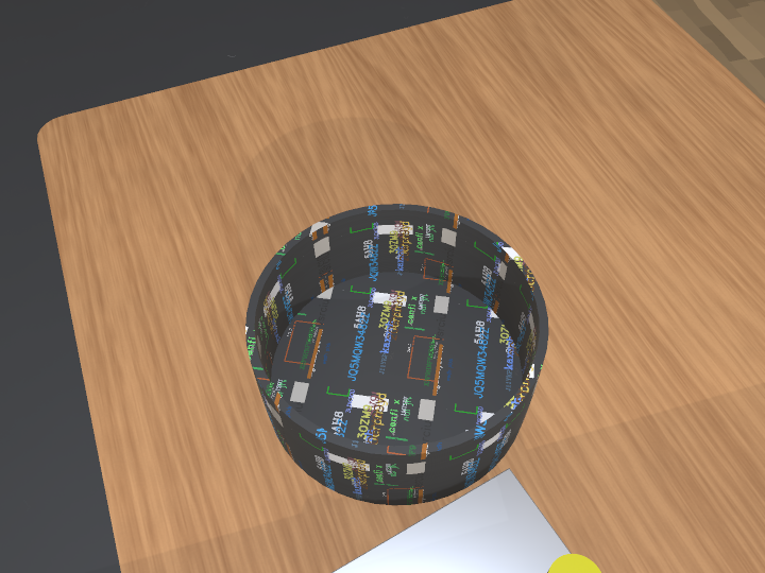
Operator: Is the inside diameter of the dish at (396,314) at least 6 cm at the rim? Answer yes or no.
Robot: Yes
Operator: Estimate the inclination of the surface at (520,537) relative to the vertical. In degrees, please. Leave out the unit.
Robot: 90
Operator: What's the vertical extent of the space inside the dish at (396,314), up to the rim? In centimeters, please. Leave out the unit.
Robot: 4
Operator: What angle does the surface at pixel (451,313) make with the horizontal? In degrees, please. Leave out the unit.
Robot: 0
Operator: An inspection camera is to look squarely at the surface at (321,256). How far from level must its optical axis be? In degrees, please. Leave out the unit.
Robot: 1
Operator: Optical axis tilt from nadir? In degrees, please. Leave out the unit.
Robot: 37
